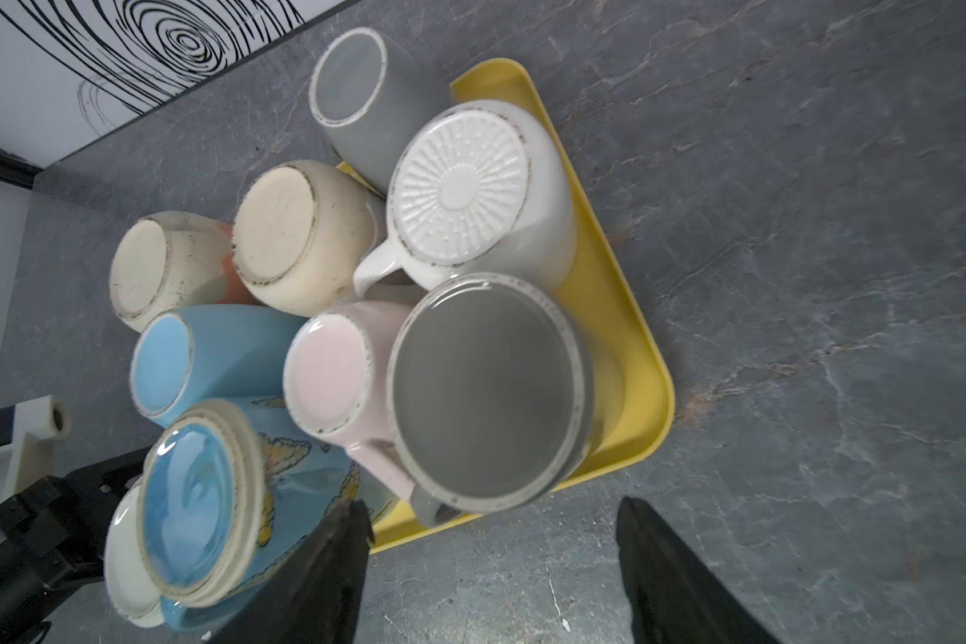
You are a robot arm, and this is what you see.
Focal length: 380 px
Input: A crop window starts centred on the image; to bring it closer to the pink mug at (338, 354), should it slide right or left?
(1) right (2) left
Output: 2
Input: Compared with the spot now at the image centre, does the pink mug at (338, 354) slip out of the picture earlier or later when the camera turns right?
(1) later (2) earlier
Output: 2
